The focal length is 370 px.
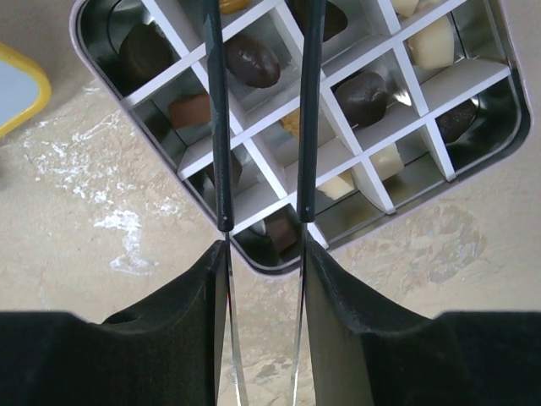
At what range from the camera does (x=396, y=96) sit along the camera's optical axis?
9.06 inches

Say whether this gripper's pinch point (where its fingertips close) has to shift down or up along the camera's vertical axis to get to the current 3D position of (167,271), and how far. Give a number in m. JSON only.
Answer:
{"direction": "down", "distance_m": 0.037}

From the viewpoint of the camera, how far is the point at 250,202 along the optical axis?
0.772 ft

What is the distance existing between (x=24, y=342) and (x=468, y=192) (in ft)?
0.99

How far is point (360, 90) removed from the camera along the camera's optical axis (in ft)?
0.70

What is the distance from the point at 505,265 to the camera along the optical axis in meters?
0.31

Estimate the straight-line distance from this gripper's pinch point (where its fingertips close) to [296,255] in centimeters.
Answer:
9.6

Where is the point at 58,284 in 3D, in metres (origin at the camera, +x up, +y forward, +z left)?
(-0.065, 0.291, 0.170)

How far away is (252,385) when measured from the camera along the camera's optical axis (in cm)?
35.8

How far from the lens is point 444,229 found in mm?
292

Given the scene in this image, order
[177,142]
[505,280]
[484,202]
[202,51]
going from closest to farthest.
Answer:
[202,51]
[177,142]
[484,202]
[505,280]

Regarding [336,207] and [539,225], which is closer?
[336,207]

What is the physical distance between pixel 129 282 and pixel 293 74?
20.3cm

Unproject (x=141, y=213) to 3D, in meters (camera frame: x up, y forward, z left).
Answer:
(-0.008, 0.268, 0.094)

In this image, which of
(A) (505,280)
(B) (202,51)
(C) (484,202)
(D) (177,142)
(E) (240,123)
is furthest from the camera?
(A) (505,280)

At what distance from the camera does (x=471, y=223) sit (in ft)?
0.96

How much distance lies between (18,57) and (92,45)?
3.4cm

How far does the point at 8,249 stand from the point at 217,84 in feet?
0.82

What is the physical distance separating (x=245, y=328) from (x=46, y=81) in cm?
24.0

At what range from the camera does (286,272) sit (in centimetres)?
23.0

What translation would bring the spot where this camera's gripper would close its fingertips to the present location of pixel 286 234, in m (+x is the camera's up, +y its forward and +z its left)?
(-0.004, 0.103, -0.013)

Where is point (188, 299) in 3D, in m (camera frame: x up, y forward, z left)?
(-0.022, 0.085, 0.019)

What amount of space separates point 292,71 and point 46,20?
0.475 feet

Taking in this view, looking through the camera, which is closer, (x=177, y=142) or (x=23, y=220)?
(x=177, y=142)

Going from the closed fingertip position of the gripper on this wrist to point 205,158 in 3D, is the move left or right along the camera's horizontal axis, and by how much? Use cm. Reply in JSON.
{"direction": "left", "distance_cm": 3.3}

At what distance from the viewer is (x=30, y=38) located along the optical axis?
0.701 ft

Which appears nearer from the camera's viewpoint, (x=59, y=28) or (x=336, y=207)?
(x=59, y=28)
